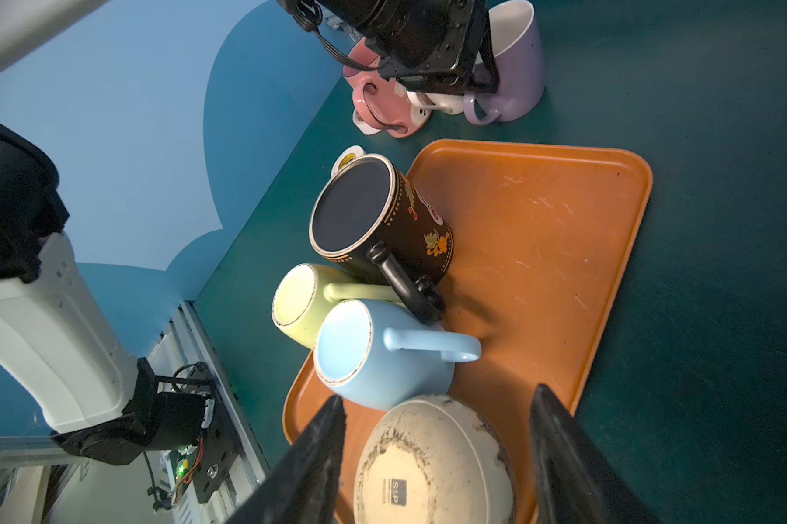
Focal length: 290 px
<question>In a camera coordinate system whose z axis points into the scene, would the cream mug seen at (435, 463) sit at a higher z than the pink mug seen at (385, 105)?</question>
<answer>no</answer>
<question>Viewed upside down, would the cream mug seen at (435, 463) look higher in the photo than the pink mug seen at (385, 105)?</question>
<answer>yes</answer>
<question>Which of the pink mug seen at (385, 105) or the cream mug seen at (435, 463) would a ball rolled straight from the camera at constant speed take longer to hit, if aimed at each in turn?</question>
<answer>the pink mug</answer>
